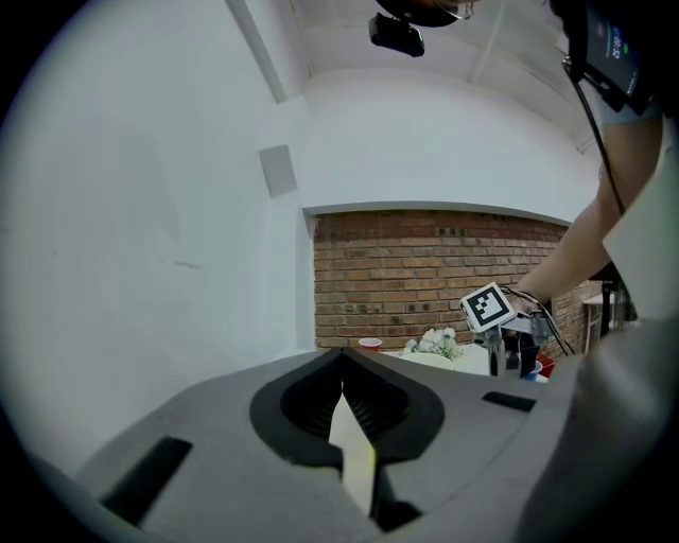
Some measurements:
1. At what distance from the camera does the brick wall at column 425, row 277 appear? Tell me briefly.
Roughly 784 mm.
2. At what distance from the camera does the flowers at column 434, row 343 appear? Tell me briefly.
Roughly 442 mm.
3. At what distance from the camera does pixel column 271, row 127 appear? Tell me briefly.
Roughly 599 mm.
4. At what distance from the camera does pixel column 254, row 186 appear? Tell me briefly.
Roughly 598 mm.
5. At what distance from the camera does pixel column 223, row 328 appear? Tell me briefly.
Roughly 419 mm.
